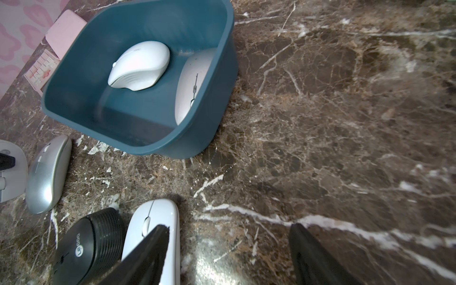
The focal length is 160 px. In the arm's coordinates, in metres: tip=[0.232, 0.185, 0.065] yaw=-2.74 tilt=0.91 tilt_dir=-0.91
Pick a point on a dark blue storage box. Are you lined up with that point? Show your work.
Dark blue storage box: at (197, 138)
Going straight down, the gripper lands at: (246, 228)
Error right in the picture ≈ -0.034 m
Error up in the picture ≈ 0.071 m
Picture right, in the arm's axes = (cos(yaw), sin(yaw)) = (cos(-2.74), sin(-2.74)) = (-0.920, -0.391)
Picture up, in the arm's axes = (-sin(yaw), cos(yaw)) = (0.391, -0.920)
Move = error right × picture right + error up × picture up = -0.034 × (-0.920, -0.391) + 0.071 × (0.391, -0.920) = (0.059, -0.052) m
New position = tip + move = (0.232, 0.185) + (0.059, -0.052) = (0.291, 0.133) m
Distance to move = √(0.059² + (-0.052)²) = 0.079 m
Lined up (within 0.02 m)? 0.079 ≥ 0.02, so no
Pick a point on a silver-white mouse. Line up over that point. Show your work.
Silver-white mouse: at (190, 83)
Going straight down, the gripper lands at: (246, 228)
Error right in the picture ≈ -0.051 m
Error up in the picture ≈ 0.138 m
Picture right, in the arm's axes = (cos(yaw), sin(yaw)) = (cos(-2.74), sin(-2.74)) = (-0.920, -0.391)
Picture up, in the arm's axes = (-sin(yaw), cos(yaw)) = (0.391, -0.920)
Move = error right × picture right + error up × picture up = -0.051 × (-0.920, -0.391) + 0.138 × (0.391, -0.920) = (0.101, -0.107) m
New position = tip + move = (0.232, 0.185) + (0.101, -0.107) = (0.333, 0.078) m
Distance to move = √(0.101² + (-0.107)²) = 0.147 m
Lined up to begin with (within 0.02 m)? 0.147 ≥ 0.02, so no
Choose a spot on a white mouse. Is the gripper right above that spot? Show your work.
White mouse: at (139, 65)
Going straight down, the gripper lands at: (246, 228)
Error right in the picture ≈ -0.135 m
Error up in the picture ≈ 0.190 m
Picture right, in the arm's axes = (cos(yaw), sin(yaw)) = (cos(-2.74), sin(-2.74)) = (-0.920, -0.391)
Picture up, in the arm's axes = (-sin(yaw), cos(yaw)) = (0.391, -0.920)
Move = error right × picture right + error up × picture up = -0.135 × (-0.920, -0.391) + 0.190 × (0.391, -0.920) = (0.198, -0.122) m
New position = tip + move = (0.232, 0.185) + (0.198, -0.122) = (0.430, 0.063) m
Distance to move = √(0.198² + (-0.122)²) = 0.233 m
Lined up (within 0.02 m)? 0.233 ≥ 0.02, so no
